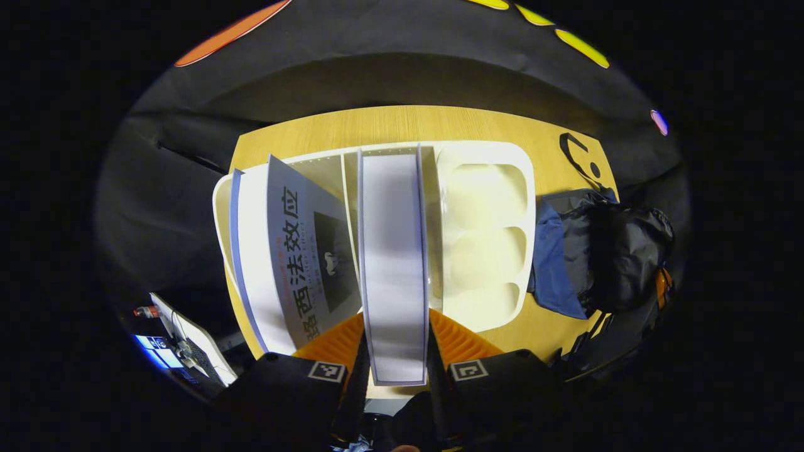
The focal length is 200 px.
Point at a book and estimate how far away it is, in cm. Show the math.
Pixel: (392, 228)
Opposite edges: (359, 268), (427, 265)
Span in pixels = √((427 − 359)² + (268 − 265)²) = 68 px
Real span ≈ 3.9 cm
Depth = focal length × real span / span in pixels = 200 × 3.9 / 68 = 11.5 cm
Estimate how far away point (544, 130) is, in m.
0.337
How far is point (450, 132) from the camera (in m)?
0.332
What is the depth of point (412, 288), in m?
0.109
